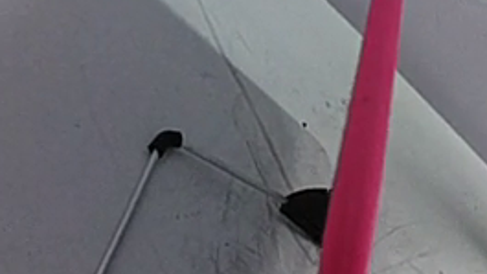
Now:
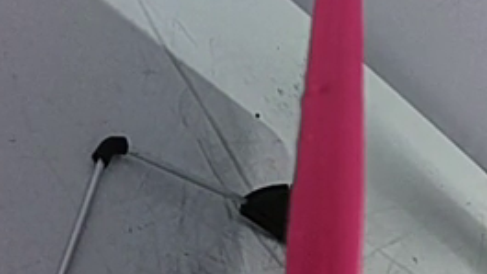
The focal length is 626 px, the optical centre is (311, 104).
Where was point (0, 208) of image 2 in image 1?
[61, 184]
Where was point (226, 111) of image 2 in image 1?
[276, 118]
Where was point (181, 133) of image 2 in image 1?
[231, 134]
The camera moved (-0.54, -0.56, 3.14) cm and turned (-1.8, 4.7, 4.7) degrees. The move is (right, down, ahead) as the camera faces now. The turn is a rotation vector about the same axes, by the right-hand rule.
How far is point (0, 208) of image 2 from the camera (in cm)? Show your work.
In image 1: (61, 184)
Lens distortion: too large to triangulate
Depth ≈ 28.9 cm
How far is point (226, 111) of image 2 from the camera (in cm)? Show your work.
In image 1: (276, 118)
Lens distortion: small
With the camera's turn undone = (276, 118) rotated by (1.8, -4.7, -4.7) degrees = (225, 103)
Disparity in y = 103 - 111 = -8 px, too small to triangulate
Depth ≈ 46.6 cm
